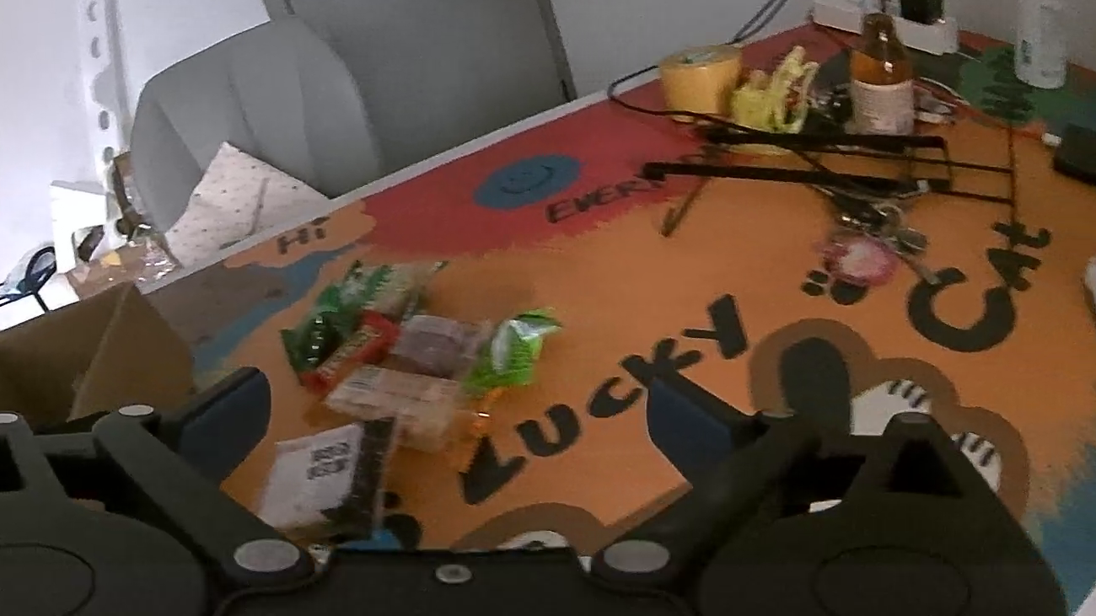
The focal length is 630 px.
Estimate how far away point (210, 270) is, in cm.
61.0
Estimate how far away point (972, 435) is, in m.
0.193
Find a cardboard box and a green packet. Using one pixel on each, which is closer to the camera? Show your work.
Cardboard box: pixel (58, 361), depth ~ 38.6 cm
Green packet: pixel (508, 358), depth ~ 31.9 cm
Depths: 31.9 < 38.6
Answer: green packet
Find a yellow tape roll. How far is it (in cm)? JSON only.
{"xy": [700, 80], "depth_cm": 50.7}
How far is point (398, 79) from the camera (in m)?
2.055
